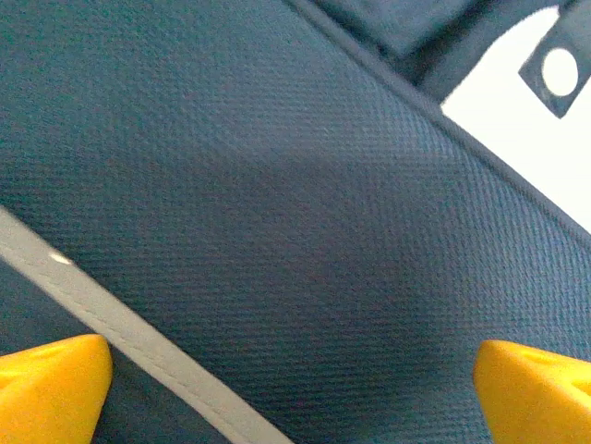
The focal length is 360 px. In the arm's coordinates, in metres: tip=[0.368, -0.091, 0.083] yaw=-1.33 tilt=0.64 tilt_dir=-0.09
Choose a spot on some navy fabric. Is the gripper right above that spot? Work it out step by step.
Navy fabric: pixel (294, 216)
Where the gripper would land: (283, 349)
Gap right in the image ≈ 0.003 m
Gap up in the image ≈ 0.038 m
Image right, in the arm's axes = (cos(yaw), sin(yaw)) = (cos(-1.33), sin(-1.33)) = (0.238, -0.971)
Image up, in the arm's axes = (-sin(yaw), cos(yaw)) = (0.971, 0.238)
Move = gap right × image right + gap up × image up = 0.003 × (0.238, -0.971) + 0.038 × (0.971, 0.238) = (0.038, 0.006) m
Target = tip + move = (0.368, -0.091) + (0.038, 0.006) = (0.406, -0.085) m
Distance to move = √(0.038² + 0.006²) = 0.038 m
Lined up (within 0.02 m)? 0.038 ≥ 0.02, so no
